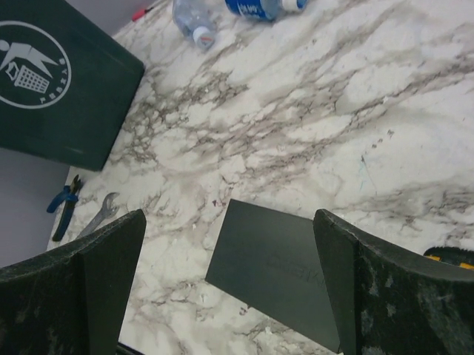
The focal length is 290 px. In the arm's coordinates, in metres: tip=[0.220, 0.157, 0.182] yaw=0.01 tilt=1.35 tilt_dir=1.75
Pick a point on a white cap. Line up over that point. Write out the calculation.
White cap: pixel (203, 36)
Going straight down, the gripper lands at: (342, 257)
Error right in the picture ≈ -0.160 m
Error up in the picture ≈ 0.370 m
Picture right, in the arm's axes = (cos(yaw), sin(yaw)) = (cos(0.01), sin(0.01)) = (1.000, 0.010)
Picture up, in the arm's axes = (-sin(yaw), cos(yaw)) = (-0.010, 1.000)
Move = error right × picture right + error up × picture up = -0.160 × (1.000, 0.010) + 0.370 × (-0.010, 1.000) = (-0.164, 0.368) m
New position = tip + move = (0.220, 0.157) + (-0.164, 0.368) = (0.056, 0.525) m
Distance to move = √((-0.164)² + 0.368²) = 0.403 m
Lined up before moving (within 0.02 m)? 0.403 ≥ 0.02, so no
